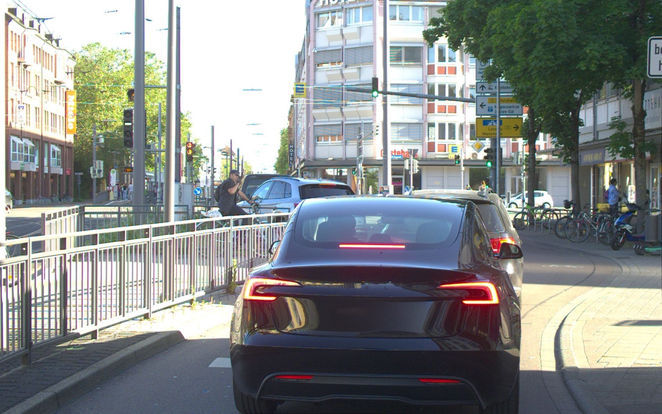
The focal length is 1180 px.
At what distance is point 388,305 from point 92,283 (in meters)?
4.03

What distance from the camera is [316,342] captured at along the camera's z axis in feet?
22.5

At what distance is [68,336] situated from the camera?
31.5 ft

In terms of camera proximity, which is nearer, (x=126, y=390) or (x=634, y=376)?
(x=126, y=390)

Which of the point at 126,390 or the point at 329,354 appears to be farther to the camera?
the point at 126,390

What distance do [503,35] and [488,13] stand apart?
10.0 ft

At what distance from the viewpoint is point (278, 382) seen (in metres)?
6.90

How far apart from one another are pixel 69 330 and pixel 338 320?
431 cm

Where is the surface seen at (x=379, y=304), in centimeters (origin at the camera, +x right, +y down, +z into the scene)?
(30, 59, 685)

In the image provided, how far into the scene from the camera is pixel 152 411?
26.3ft

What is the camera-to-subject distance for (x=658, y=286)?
17.9 metres

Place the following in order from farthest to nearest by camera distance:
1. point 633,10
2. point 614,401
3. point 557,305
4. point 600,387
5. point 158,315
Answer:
point 633,10, point 557,305, point 158,315, point 600,387, point 614,401

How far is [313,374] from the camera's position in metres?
6.92

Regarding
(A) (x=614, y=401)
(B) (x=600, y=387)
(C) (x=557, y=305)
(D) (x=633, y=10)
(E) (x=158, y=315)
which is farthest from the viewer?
(D) (x=633, y=10)

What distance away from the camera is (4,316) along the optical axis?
825 centimetres

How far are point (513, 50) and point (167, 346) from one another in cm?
2575

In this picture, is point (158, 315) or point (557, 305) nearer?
point (158, 315)

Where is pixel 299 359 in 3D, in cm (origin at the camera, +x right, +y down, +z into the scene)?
(-17, 91, 687)

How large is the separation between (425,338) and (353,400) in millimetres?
549

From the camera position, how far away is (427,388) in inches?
260

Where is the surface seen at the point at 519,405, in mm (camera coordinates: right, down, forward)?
(1165, 1233, 7228)

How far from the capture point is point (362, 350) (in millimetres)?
6890

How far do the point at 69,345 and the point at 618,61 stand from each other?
792 inches
